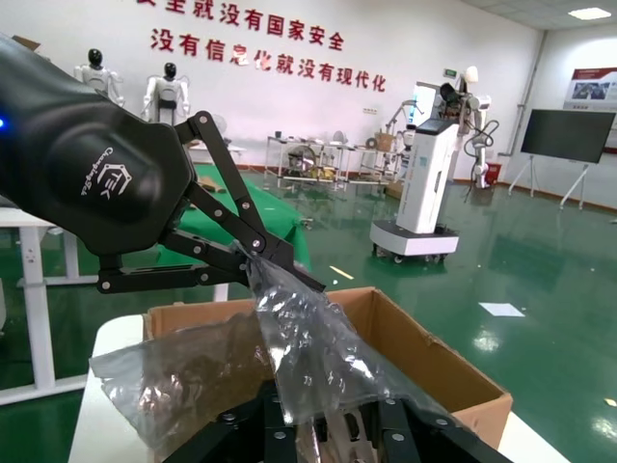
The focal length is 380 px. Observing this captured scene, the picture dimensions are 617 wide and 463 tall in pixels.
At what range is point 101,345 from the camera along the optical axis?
621 mm

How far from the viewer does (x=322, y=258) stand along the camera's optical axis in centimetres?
314.5

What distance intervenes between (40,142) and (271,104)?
6.190 metres

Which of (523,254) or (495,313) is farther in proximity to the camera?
(523,254)

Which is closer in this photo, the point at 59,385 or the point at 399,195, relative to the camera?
the point at 59,385

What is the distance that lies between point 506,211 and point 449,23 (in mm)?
3575

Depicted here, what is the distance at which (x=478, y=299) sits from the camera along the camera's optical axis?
2.776 meters

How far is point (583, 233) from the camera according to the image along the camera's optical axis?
17.490ft

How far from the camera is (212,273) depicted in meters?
0.225

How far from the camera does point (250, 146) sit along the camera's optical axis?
6052mm

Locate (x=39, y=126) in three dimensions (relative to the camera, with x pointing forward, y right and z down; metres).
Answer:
(0.176, -0.128, -0.050)

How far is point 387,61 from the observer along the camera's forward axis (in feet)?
21.383

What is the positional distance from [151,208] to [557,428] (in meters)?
1.978

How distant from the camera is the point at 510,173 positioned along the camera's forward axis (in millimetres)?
8143

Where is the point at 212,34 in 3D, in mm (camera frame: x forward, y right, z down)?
(5474, -1431, -2916)

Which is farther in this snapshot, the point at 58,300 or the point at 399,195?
the point at 399,195

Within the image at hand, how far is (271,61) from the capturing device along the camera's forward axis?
5846mm

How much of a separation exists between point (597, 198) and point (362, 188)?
433.5 centimetres

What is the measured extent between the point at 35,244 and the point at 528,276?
362.2 cm

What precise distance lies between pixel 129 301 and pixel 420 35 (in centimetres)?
666.7

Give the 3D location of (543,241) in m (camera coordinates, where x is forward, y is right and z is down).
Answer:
(4.711, 2.928, 0.097)

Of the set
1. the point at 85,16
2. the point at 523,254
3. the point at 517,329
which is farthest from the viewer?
the point at 85,16

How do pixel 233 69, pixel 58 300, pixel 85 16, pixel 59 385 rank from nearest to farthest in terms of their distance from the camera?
pixel 59 385 → pixel 58 300 → pixel 85 16 → pixel 233 69
